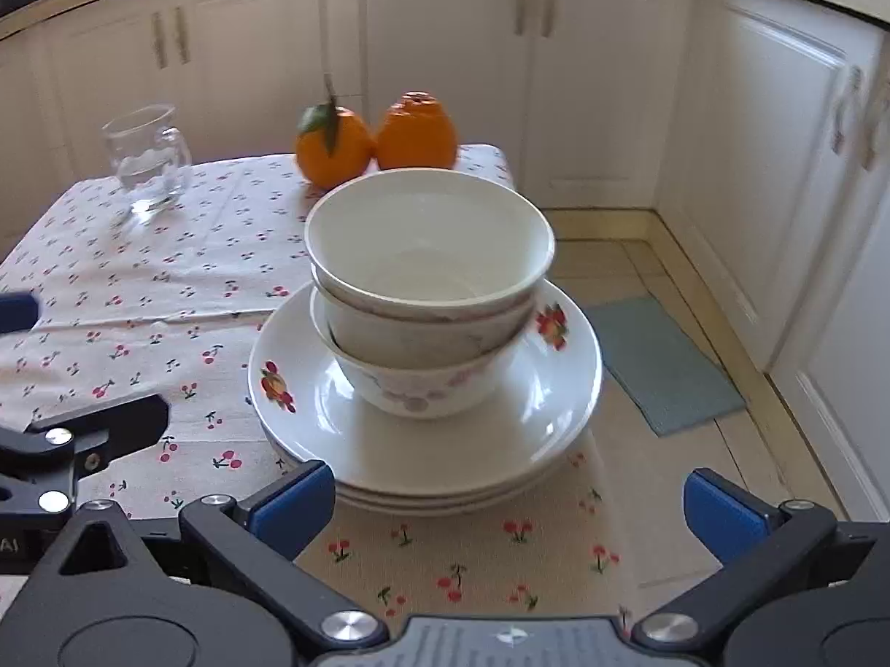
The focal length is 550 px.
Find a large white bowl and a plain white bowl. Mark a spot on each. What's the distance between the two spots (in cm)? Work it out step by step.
Large white bowl: at (385, 341), depth ≈ 21.4 cm
Plain white bowl: at (446, 246), depth ≈ 26.2 cm
Difference in the image plane ≈ 5.1 cm
Depth difference = 26.2 - 21.4 = 4.8 cm
Total distance = sqrt(difference in the image plane^2 + depth difference^2) = sqrt(5.1^2 + 4.8^2) = 7.0 cm
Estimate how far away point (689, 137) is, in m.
1.197
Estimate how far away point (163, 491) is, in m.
0.242
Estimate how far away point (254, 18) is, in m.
0.935
